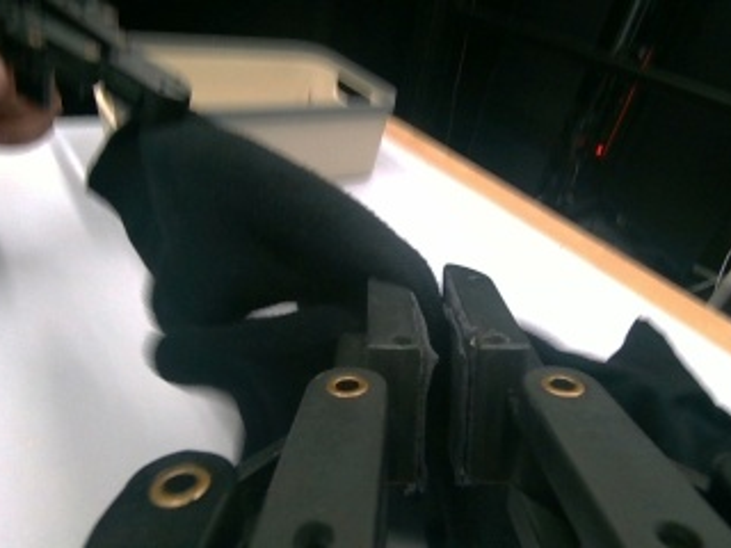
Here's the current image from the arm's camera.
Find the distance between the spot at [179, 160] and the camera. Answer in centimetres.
15.2 centimetres

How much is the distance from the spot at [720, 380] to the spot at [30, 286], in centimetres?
49.8 centimetres

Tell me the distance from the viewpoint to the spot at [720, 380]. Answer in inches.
14.6 inches

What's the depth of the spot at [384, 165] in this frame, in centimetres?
59.3 centimetres

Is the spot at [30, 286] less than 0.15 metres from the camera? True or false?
False

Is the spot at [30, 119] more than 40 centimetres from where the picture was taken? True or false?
False

